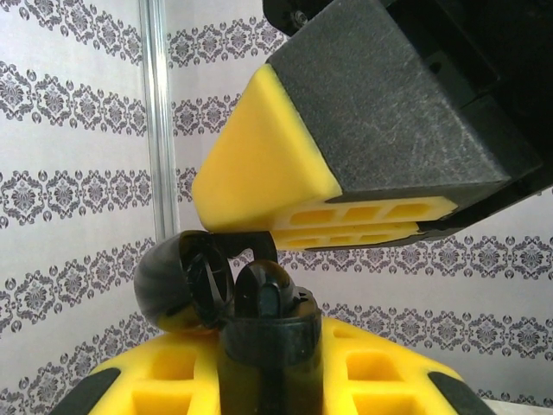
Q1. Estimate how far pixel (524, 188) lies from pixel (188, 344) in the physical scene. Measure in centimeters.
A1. Estimated: 8.9 cm.

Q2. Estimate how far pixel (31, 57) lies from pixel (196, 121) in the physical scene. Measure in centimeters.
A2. Estimated: 28.5 cm.

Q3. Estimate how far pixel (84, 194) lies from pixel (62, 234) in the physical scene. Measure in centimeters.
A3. Estimated: 7.3 cm.

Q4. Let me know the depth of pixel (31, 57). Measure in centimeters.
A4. The depth is 45.2 cm.

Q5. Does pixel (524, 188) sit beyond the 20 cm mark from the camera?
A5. no

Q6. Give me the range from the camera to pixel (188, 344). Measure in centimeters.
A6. About 7.1 cm from the camera.

